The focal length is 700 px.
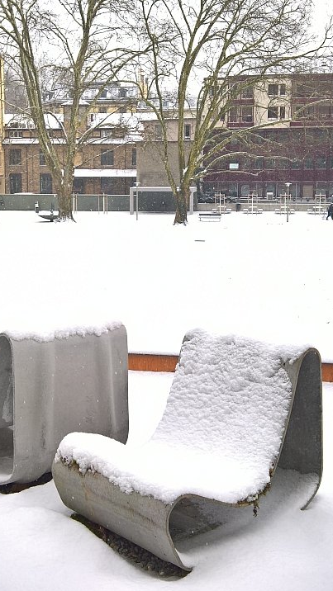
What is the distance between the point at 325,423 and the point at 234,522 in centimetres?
210

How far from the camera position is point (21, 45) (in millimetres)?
26534

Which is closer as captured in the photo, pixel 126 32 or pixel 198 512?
pixel 198 512

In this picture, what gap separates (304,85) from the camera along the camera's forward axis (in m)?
29.2

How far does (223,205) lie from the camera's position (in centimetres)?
4878

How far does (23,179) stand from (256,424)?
58097 mm

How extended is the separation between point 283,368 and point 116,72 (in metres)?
26.8

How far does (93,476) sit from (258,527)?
3.05ft

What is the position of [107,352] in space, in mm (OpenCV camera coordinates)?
(-379, 360, 4574)

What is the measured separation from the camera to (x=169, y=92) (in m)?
33.5

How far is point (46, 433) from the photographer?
13.9 ft

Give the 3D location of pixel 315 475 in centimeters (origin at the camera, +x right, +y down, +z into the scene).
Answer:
(83, 101, 416)

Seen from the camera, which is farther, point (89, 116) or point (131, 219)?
point (89, 116)

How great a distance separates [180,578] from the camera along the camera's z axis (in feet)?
11.1

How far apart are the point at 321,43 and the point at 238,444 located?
24.5 meters

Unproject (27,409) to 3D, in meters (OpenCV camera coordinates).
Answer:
(-0.81, 0.66, 4.14)

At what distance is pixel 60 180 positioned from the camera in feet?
95.5

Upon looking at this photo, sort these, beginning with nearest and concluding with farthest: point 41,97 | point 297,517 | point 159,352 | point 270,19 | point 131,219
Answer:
point 297,517
point 159,352
point 270,19
point 41,97
point 131,219

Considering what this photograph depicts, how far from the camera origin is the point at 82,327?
14.6 feet

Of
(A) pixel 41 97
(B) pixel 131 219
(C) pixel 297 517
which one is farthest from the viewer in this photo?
(B) pixel 131 219

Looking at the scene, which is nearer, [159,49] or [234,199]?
[159,49]

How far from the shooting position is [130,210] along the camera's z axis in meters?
42.2

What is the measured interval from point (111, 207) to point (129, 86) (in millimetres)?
12392
